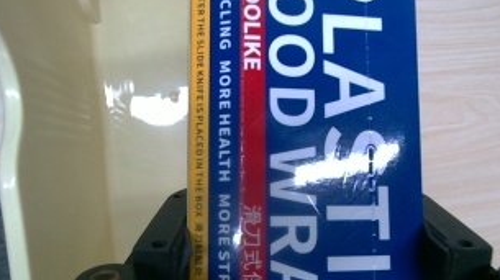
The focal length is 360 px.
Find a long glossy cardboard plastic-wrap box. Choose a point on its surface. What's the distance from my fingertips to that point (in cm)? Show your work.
Where the fingertips would meet: pixel (291, 210), depth ≈ 11.2 cm
Long glossy cardboard plastic-wrap box: pixel (305, 215), depth ≈ 8.1 cm
Forward = object depth - fingertip depth = 8.1 - 11.2 = -3.1 cm
Right of the fingertips ≈ 0.0 cm
Down from the fingertips ≈ -0.1 cm
Distance = sqrt(forward^2 + right^2 + down^2) = sqrt((-3.1)^2 + 0.0^2 + (-0.1)^2) = 3.1 cm
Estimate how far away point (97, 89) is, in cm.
33.0
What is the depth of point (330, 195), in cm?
8.2
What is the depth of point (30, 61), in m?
0.221
